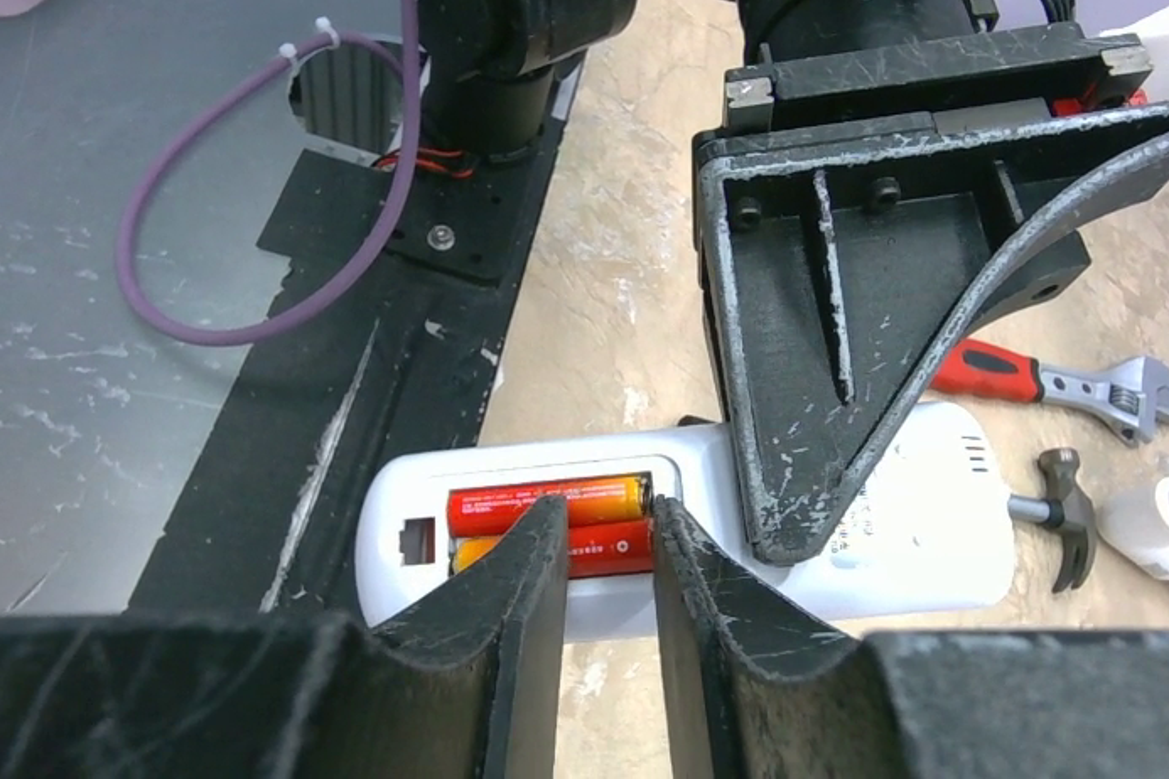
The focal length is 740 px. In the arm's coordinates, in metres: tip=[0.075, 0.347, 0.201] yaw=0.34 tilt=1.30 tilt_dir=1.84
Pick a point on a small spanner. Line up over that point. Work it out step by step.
Small spanner: pixel (1131, 395)
Going straight down, the gripper lands at: (604, 521)
Offset right in the picture ≈ 0.383 m
Offset up in the picture ≈ 0.160 m
Picture right, in the arm's axes = (cos(yaw), sin(yaw)) = (cos(0.34), sin(0.34)) = (0.943, 0.333)
Picture up, in the arm's axes = (-sin(yaw), cos(yaw)) = (-0.333, 0.943)
Move = offset right * picture right + offset up * picture up = 0.383 * (0.943, 0.333) + 0.160 * (-0.333, 0.943) = (0.308, 0.278) m
Goal = tip + move = (0.075, 0.347) + (0.308, 0.278) = (0.383, 0.625) m
Length of the move = sqrt(0.308^2 + 0.278^2) = 0.415 m
Lined up before moving (within 0.02 m)? 0.415 >= 0.02, so no
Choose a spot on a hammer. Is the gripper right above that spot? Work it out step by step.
Hammer: pixel (1061, 510)
Going straight down, the gripper lands at: (604, 521)
Offset right in the picture ≈ 0.301 m
Offset up in the picture ≈ 0.078 m
Picture right, in the arm's axes = (cos(yaw), sin(yaw)) = (cos(0.34), sin(0.34)) = (0.943, 0.333)
Picture up, in the arm's axes = (-sin(yaw), cos(yaw)) = (-0.333, 0.943)
Move = offset right * picture right + offset up * picture up = 0.301 * (0.943, 0.333) + 0.078 * (-0.333, 0.943) = (0.258, 0.174) m
Goal = tip + move = (0.075, 0.347) + (0.258, 0.174) = (0.333, 0.521) m
Length of the move = sqrt(0.258^2 + 0.174^2) = 0.311 m
Lined up (within 0.02 m)? 0.311 >= 0.02, so no
